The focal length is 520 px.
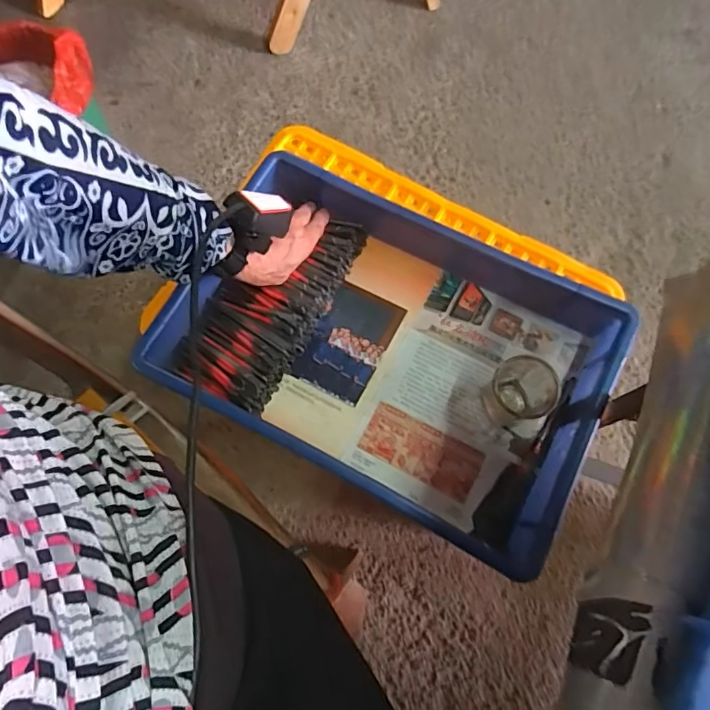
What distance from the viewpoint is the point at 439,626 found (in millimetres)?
740

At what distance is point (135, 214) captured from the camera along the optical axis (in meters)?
0.357

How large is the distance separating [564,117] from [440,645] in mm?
936

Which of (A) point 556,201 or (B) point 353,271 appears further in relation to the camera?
(A) point 556,201

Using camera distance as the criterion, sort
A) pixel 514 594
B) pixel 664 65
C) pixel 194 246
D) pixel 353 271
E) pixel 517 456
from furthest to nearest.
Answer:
pixel 664 65 > pixel 514 594 > pixel 353 271 > pixel 517 456 > pixel 194 246

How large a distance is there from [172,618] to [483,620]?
0.619 metres

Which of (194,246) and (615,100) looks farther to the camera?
(615,100)

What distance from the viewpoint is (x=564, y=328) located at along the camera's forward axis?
57.8 cm

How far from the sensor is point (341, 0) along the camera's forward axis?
106.7 centimetres

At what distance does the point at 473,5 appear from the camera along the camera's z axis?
106.8cm

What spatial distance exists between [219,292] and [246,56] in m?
0.725

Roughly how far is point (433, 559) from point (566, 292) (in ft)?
1.461

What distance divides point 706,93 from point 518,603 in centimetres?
98.9

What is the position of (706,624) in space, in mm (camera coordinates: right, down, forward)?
(150, 114, 220)

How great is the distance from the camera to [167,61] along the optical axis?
3.458 feet

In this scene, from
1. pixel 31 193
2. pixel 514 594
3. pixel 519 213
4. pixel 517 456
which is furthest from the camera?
pixel 519 213

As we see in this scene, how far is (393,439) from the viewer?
21.44 inches

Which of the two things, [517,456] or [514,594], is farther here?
[514,594]

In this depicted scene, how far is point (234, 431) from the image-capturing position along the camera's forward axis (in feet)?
2.696

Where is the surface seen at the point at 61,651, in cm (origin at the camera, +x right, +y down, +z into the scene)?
(-10.7, 10.9, 19.0)

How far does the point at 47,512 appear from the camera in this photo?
0.719 ft

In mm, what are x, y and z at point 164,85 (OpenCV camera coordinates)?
(-384, -543, 1045)

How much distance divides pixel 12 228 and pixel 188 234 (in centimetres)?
15.2
